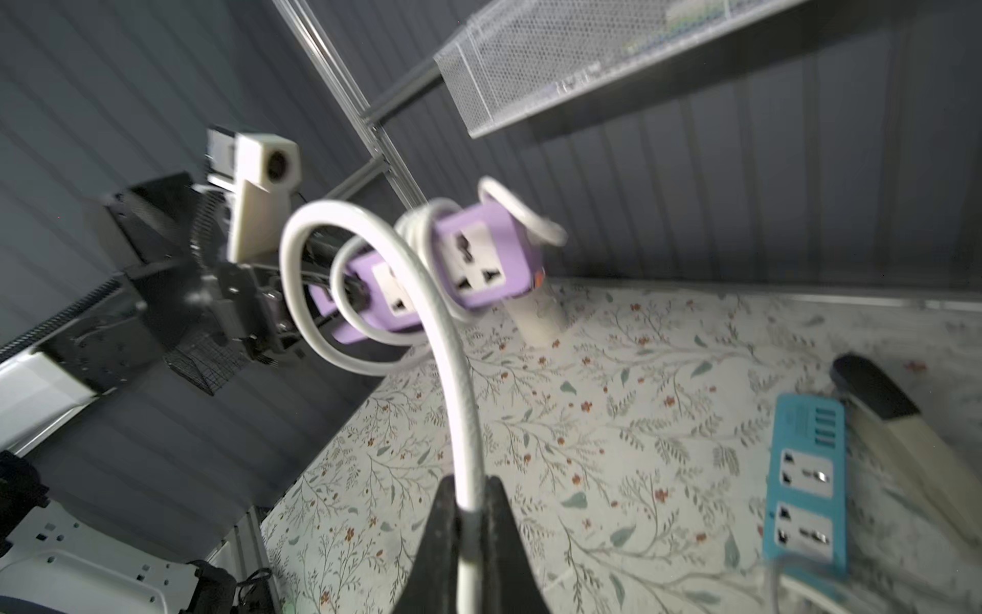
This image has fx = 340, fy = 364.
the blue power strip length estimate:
13.9 centimeters
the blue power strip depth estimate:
30.1 centimeters
